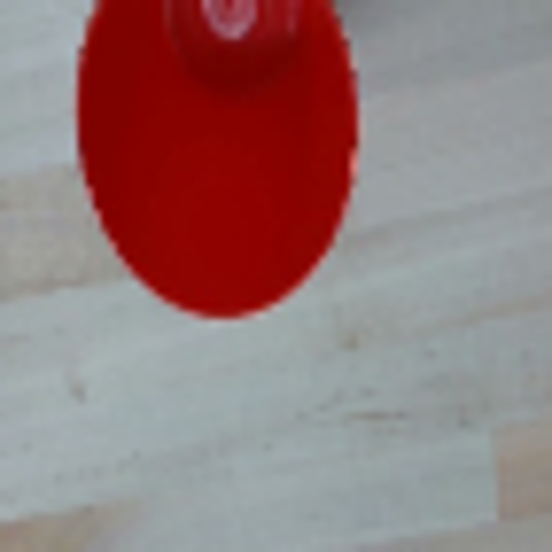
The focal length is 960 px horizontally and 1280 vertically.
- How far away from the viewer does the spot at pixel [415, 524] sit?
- ~392 mm
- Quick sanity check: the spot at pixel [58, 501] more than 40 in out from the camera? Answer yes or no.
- No
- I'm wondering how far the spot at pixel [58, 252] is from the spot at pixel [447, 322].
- ~146 mm
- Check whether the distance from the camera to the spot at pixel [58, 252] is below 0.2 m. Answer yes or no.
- No
